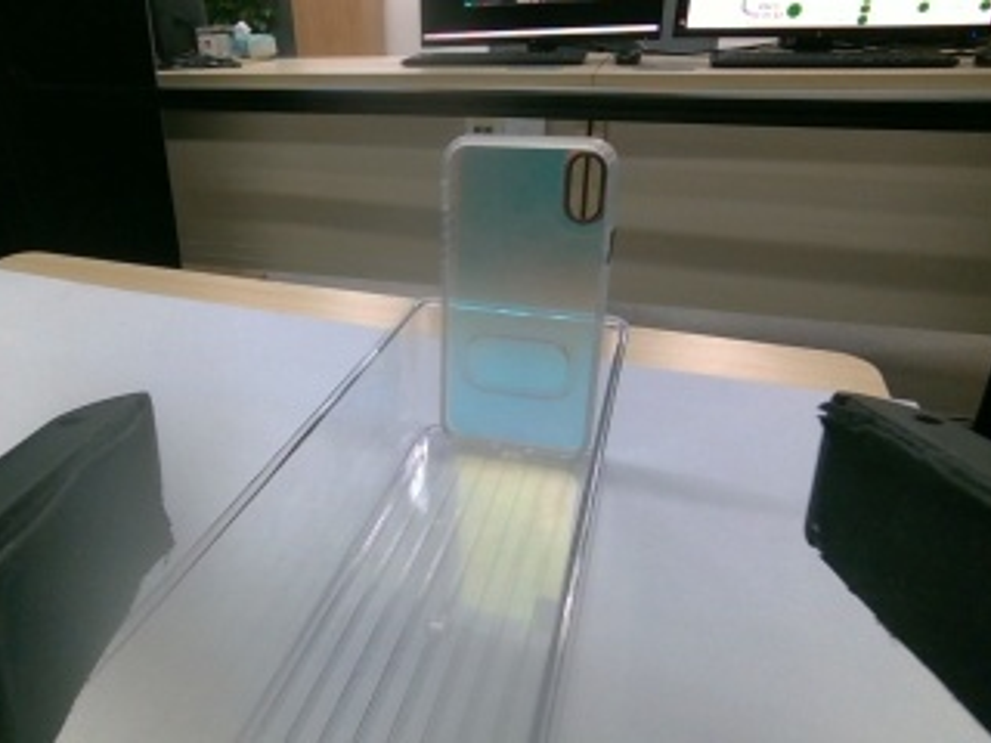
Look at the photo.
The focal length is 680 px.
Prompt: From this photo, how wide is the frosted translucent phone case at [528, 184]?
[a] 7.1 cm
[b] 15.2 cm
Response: a

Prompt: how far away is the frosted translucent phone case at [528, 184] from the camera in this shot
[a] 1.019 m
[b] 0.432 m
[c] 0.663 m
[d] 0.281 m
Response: d

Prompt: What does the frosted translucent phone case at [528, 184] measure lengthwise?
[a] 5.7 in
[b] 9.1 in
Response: a

